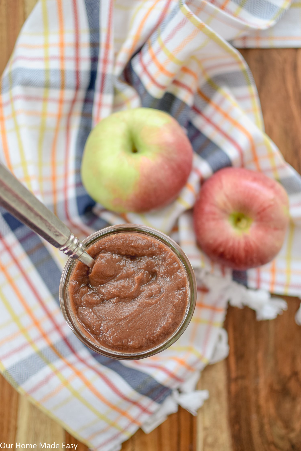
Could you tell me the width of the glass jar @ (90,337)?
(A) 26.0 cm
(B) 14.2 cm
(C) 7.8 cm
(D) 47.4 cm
(C) 7.8 cm
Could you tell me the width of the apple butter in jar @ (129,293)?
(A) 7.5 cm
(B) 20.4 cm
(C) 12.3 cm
(A) 7.5 cm
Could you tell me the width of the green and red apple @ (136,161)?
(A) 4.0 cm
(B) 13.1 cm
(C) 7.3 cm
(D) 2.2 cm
(C) 7.3 cm
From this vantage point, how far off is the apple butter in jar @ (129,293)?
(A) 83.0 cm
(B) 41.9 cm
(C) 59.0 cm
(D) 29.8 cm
(D) 29.8 cm
